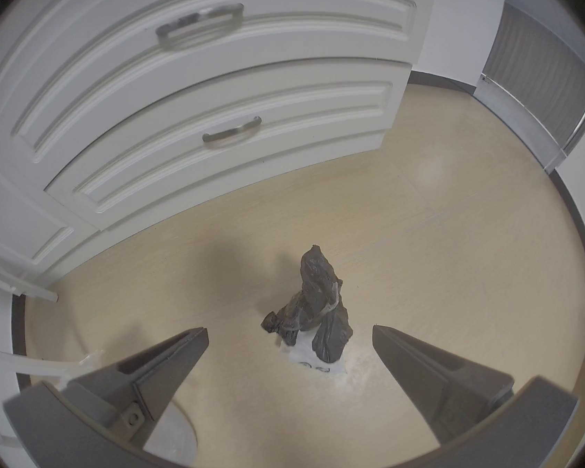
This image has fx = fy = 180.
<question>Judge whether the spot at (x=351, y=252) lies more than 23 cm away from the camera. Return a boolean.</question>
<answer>true</answer>
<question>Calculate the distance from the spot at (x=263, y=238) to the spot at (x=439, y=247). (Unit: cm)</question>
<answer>40 cm</answer>
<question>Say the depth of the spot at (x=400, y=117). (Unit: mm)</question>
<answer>589 mm</answer>
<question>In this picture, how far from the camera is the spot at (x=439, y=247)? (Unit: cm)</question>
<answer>35 cm</answer>
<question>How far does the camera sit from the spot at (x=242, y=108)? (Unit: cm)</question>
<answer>26 cm</answer>
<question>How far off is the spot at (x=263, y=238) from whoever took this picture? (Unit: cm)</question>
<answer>37 cm</answer>
